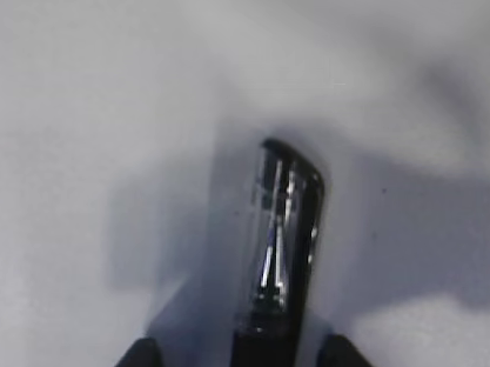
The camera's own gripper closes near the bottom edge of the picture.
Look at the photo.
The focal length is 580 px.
In your own frame, how far and which ways do you need to move to touch the pen located at (x=274, y=292)? Roughly is fine.
Right: 1 centimeter, then up: 2 centimeters, then back: 0 centimeters.
